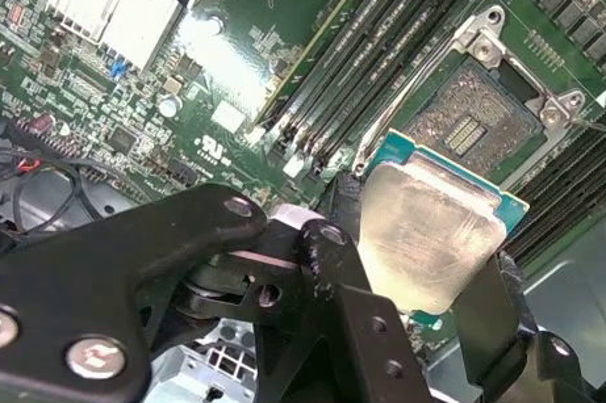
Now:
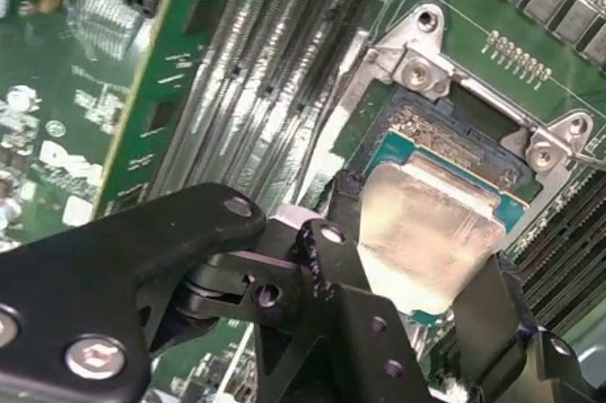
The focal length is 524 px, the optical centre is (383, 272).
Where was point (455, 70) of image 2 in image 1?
[506, 51]
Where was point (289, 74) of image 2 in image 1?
[401, 37]
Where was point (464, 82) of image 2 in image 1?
[510, 59]
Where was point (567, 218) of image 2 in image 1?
[559, 162]
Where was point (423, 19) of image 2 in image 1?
[492, 15]
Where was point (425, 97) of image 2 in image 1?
[483, 66]
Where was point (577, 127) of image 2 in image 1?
[575, 101]
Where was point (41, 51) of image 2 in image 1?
out of view
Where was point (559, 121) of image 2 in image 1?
[564, 95]
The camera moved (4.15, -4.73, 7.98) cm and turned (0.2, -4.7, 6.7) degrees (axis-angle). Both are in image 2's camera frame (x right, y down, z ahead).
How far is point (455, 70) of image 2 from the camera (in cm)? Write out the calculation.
Match in image 1: (506, 51)
Lens distortion: small
With the camera's turn undone = (506, 51) rotated by (-0.2, 4.7, -6.7) degrees = (525, 33)
Disparity in x = 525 - 455 = 70 px
Pixels from centre = 525 - 383 = 142 px
Depth = (focal length × move right - pixels from centre × move ahead) / disparity = (524 × 4.15 - 142 × 7.98) / 70 = (2174.6 - 1133.16) / 70 = 1041.44 / 70 = 14.9 cm
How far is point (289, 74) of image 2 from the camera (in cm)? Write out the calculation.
Match in image 1: (401, 37)
Lens distortion: small
With the camera's turn undone = (401, 37) rotated by (-0.2, 4.7, -6.7) degrees = (416, 35)
Disparity in x = 416 - 289 = 127 px
Pixels from centre = 416 - 383 = 33 px
Depth = (focal length × move right - pixels from centre × move ahead) / disparity = (524 × 4.15 - 33 × 7.98) / 127 = (2174.6 - 263.34) / 127 = 1911.26 / 127 = 15.0 cm
